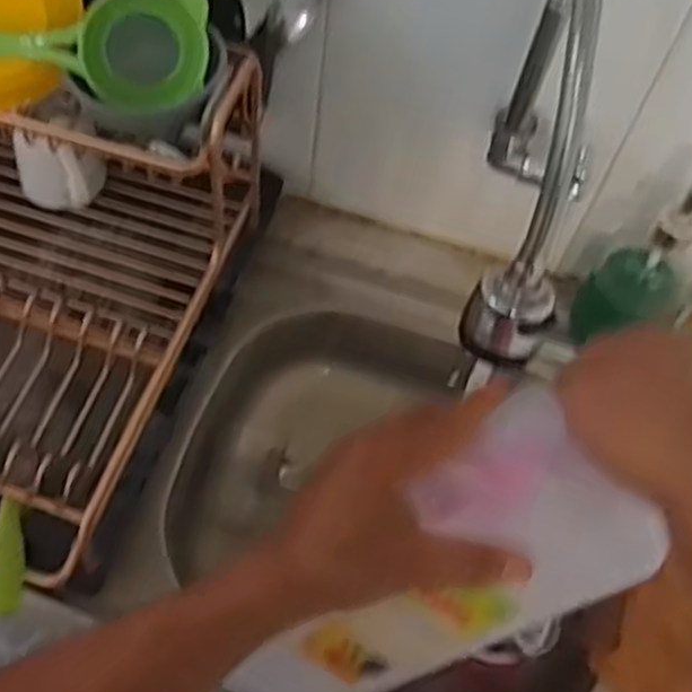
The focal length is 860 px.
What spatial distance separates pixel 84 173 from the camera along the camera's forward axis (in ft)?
2.38

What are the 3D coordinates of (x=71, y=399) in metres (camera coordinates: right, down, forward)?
(-0.208, 0.039, 0.626)

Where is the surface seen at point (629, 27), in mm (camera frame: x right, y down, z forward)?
(192, -221, 603)

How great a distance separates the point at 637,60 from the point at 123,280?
1.506 feet

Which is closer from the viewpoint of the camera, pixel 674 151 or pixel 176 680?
pixel 176 680

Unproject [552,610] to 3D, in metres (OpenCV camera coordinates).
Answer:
(0.100, 0.130, 0.448)

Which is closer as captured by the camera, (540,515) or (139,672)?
(139,672)

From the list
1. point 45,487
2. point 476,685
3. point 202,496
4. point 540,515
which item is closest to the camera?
point 540,515

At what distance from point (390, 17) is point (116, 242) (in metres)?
0.32

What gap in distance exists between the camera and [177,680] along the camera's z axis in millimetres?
399

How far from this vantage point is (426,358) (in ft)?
2.63

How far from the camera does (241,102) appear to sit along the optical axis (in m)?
0.64

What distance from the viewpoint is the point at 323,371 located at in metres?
0.80

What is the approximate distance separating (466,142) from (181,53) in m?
0.27

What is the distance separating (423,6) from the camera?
67.1cm

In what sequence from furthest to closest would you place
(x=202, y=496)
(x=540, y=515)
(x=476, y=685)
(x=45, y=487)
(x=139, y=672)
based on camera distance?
(x=202, y=496), (x=476, y=685), (x=45, y=487), (x=540, y=515), (x=139, y=672)

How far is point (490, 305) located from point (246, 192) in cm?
30.9

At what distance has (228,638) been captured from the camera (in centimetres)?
40.6

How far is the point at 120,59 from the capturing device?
630 millimetres

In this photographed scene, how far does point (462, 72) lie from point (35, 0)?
1.124 ft

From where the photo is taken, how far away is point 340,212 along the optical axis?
865mm

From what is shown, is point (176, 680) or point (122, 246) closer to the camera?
point (176, 680)

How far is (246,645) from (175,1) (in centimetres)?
42.3
